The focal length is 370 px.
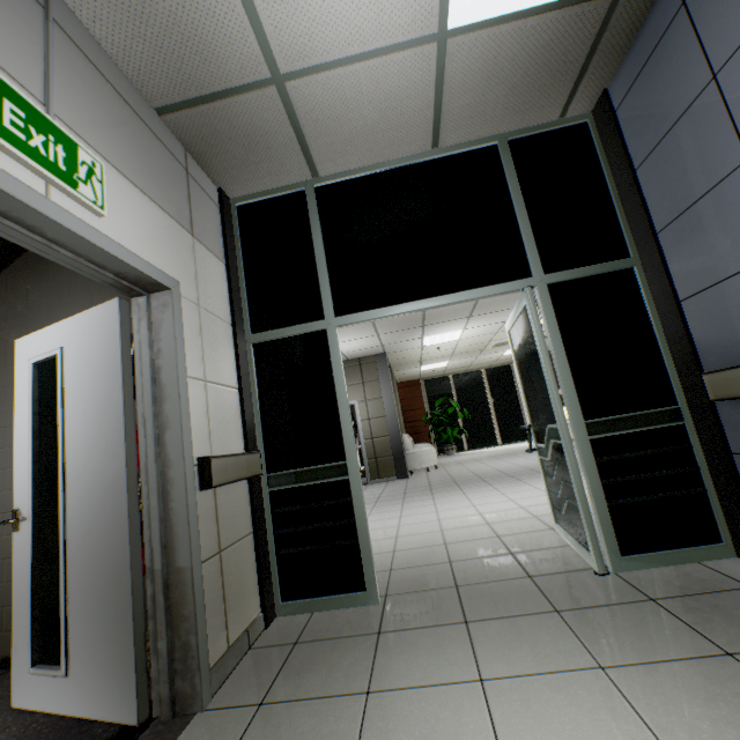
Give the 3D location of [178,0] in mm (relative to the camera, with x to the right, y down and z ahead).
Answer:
(-923, -1781, 1784)

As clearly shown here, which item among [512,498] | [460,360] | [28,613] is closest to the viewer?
[28,613]

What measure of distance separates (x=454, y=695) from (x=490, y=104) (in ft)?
11.5

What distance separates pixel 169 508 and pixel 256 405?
107 centimetres

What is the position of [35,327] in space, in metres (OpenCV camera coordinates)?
(-2.81, -0.35, 3.11)

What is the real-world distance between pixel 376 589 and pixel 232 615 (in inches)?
36.5

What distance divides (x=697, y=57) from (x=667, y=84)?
0.22 metres

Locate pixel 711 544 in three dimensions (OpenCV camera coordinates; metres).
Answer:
(2.18, 1.11, 2.36)

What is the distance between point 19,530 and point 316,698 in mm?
1938

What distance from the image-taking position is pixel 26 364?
7.56 feet

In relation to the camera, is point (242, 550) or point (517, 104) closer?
point (242, 550)

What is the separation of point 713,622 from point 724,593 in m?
0.34

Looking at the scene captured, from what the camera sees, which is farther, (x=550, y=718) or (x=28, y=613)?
(x=28, y=613)

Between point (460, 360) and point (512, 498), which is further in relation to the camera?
point (460, 360)

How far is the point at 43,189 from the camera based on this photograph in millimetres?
1417

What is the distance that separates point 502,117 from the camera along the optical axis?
111 inches

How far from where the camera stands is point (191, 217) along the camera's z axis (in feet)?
8.25

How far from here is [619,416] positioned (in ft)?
8.32

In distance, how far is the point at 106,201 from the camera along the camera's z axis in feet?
5.72

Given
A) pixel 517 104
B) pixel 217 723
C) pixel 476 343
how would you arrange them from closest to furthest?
pixel 217 723, pixel 517 104, pixel 476 343

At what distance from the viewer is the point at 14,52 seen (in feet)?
4.60

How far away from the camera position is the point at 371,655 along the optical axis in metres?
1.92

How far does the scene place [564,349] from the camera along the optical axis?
2.66 meters
